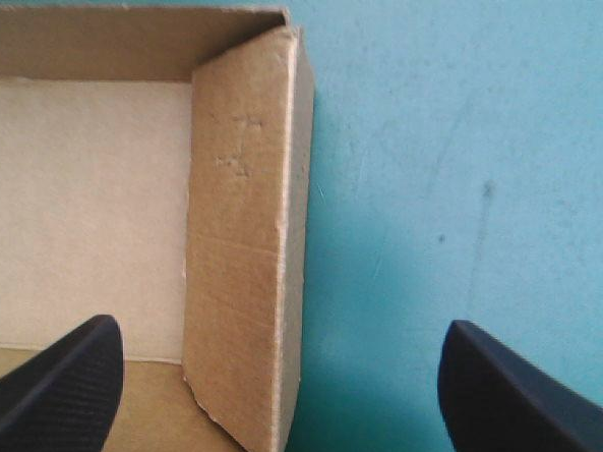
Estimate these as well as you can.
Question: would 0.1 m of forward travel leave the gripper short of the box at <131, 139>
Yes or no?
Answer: yes

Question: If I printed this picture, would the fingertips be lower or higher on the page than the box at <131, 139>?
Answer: lower

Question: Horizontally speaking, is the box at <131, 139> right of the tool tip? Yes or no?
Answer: no

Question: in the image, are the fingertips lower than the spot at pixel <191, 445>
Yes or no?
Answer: no

